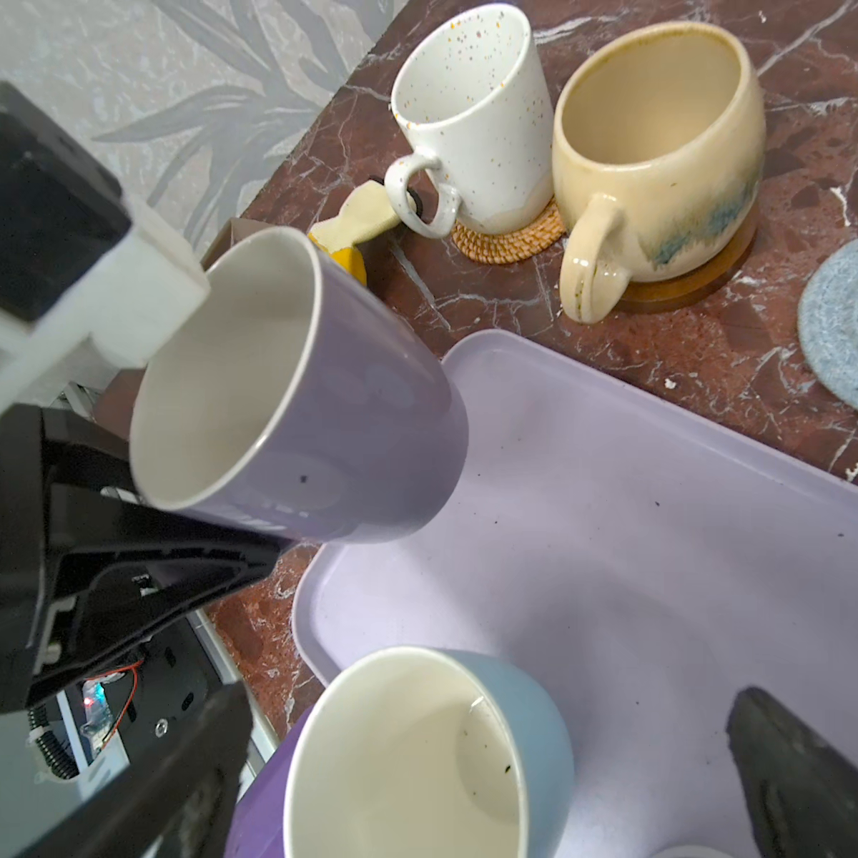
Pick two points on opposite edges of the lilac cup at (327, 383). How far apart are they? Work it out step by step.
Real size ≈ 7.6 cm
Edge pixels: (239, 528), (379, 301)
Apparent size = √((379 - 239)² + (528 - 301)²) = 267 px
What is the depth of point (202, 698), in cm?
30.8
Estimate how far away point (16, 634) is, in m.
0.108
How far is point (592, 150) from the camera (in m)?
0.260
